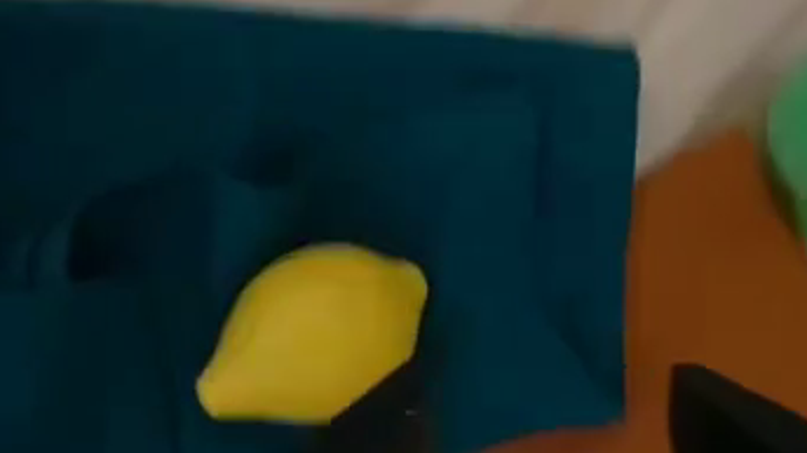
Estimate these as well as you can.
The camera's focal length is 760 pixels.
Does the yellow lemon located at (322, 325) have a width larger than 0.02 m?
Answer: yes
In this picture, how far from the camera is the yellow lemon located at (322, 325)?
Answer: Its depth is about 0.184 m.
